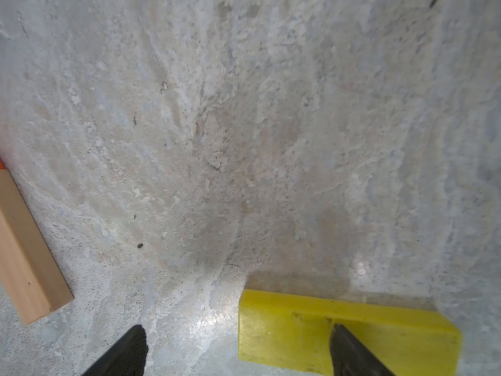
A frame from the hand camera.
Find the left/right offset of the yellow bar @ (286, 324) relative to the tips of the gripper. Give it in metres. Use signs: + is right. +0.024
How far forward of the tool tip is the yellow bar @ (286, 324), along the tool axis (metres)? 0.007
